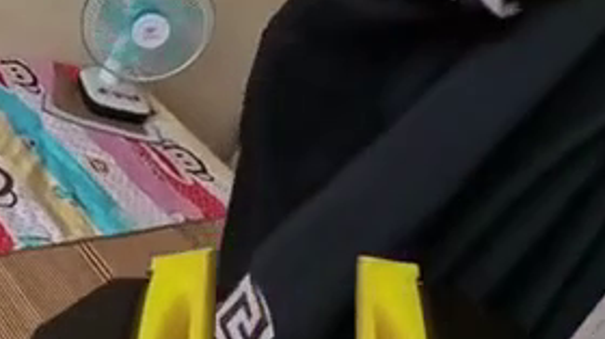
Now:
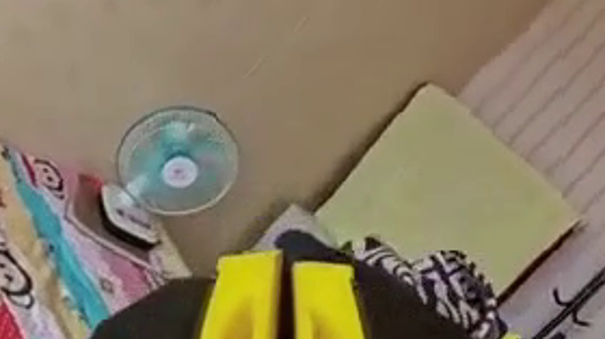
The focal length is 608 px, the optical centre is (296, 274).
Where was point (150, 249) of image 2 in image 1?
[143, 120]
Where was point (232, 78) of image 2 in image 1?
out of view
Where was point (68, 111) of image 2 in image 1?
[20, 1]
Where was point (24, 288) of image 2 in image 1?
[5, 187]
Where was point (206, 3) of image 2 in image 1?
out of view
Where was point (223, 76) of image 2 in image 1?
out of view
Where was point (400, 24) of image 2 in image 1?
out of view
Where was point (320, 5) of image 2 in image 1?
out of view
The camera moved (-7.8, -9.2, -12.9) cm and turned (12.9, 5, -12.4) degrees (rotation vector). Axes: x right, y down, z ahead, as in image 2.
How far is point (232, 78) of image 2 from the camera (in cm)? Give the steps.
Match in image 1: out of view, so can't triangulate
Estimated depth ≈ 207.8 cm
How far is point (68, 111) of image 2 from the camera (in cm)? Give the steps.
Match in image 1: (20, 1)
Lens distortion: too large to triangulate
Estimated depth ≈ 172.7 cm
